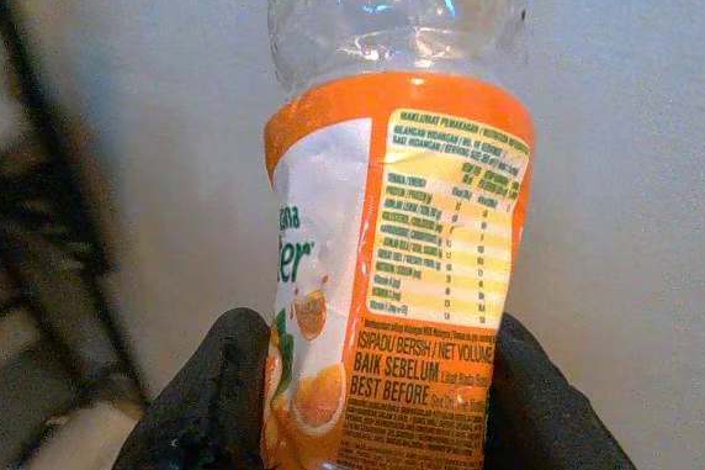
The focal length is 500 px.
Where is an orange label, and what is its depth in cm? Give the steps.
Pixel: (399, 170)
Endpoints: (272, 327), (494, 337)
Apparent span = √((494 − 272)² + (337 − 327)²) = 222 px
Physical span ≈ 3.3 cm
Distance from the camera = focal length × physical span ÷ apparent span = 500 × 3.3 ÷ 222 = 7.4 cm
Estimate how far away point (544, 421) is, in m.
0.063
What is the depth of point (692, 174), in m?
0.211
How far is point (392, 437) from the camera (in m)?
0.068
